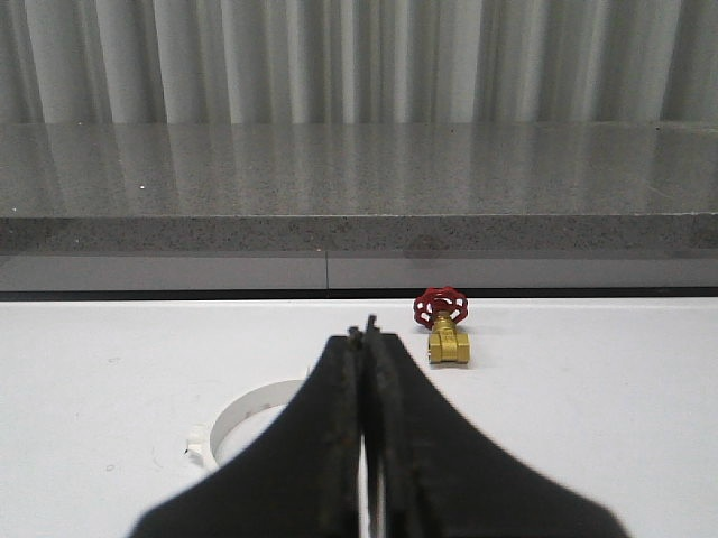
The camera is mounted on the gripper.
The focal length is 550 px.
Looking at this photo, what's the depth of pixel (x=646, y=521)?
a: 0.327m b: 0.076m c: 0.157m d: 0.678m
-> a: 0.327m
Which one's further back, pixel (x=147, y=333) or pixel (x=230, y=492)?
a: pixel (x=230, y=492) b: pixel (x=147, y=333)
-> b: pixel (x=147, y=333)
Under 0.13m from the camera, pixel (x=557, y=501)?
a: No b: Yes
-> b: Yes
Verify: pixel (x=416, y=336) has smaller depth from the camera than pixel (x=137, y=59).
a: No b: Yes
-> b: Yes
